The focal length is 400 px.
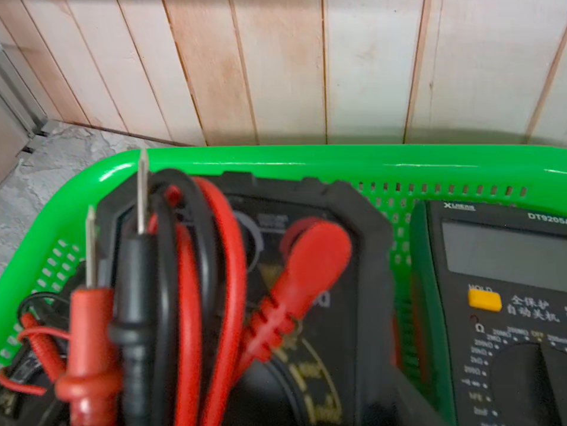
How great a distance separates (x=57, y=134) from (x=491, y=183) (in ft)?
1.609

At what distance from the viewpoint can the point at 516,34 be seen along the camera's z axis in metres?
0.266

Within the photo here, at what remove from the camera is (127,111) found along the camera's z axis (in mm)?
457

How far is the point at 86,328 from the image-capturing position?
64 millimetres

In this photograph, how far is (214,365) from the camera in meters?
0.068

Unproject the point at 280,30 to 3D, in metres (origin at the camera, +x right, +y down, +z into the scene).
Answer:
(-0.004, -0.144, 0.325)

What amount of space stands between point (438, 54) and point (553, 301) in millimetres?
170

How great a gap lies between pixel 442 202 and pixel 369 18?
5.55 inches

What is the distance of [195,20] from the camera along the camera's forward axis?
0.337 m

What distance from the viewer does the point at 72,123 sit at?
20.08 inches

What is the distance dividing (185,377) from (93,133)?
487mm

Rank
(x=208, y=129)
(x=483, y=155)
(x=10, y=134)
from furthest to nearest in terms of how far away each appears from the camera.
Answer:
(x=10, y=134) → (x=208, y=129) → (x=483, y=155)

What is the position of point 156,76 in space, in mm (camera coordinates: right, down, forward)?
(-137, -136, 398)

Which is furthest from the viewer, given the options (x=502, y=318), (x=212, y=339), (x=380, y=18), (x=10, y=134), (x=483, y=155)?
(x=10, y=134)

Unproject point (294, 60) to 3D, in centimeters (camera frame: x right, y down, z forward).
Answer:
(0.8, -12.5, 34.3)

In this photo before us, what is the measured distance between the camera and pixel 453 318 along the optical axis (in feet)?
0.645

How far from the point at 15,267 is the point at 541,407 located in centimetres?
27.7

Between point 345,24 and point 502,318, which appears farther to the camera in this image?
point 345,24

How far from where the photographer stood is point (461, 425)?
171mm

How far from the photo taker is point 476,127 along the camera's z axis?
1.071 ft

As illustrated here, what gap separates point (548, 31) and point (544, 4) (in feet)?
0.055

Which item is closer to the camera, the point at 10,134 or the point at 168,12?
the point at 168,12

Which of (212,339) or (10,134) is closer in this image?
(212,339)
